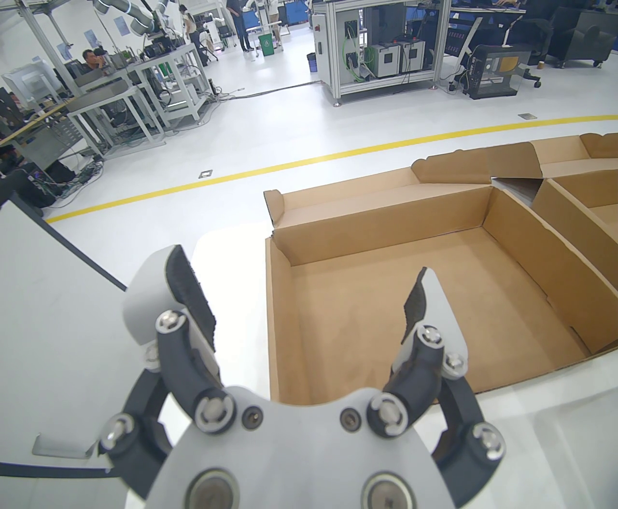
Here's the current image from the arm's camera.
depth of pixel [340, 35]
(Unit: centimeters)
226.0
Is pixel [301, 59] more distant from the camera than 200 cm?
Yep
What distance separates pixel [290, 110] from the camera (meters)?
2.912
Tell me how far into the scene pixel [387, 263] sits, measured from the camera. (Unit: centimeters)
32.5
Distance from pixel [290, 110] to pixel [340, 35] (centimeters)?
93.6
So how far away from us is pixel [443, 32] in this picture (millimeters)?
2231
